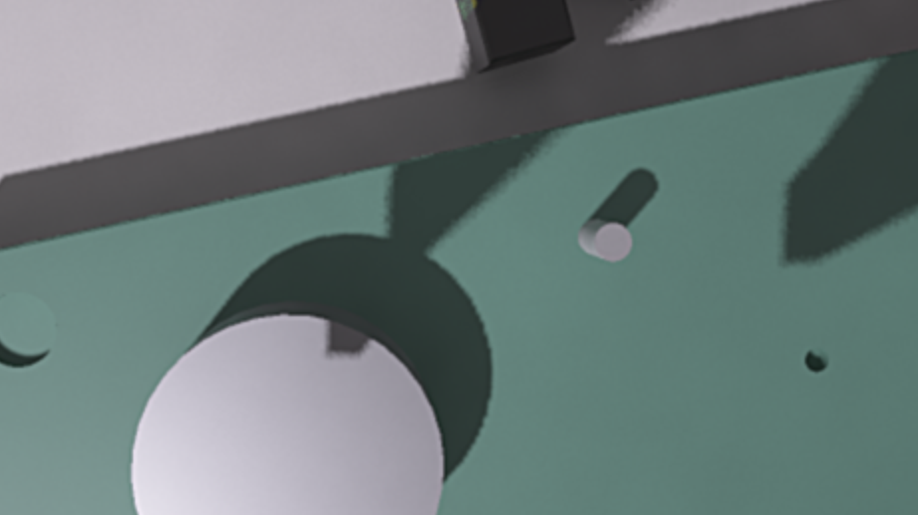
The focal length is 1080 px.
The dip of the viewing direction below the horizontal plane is 83 degrees.
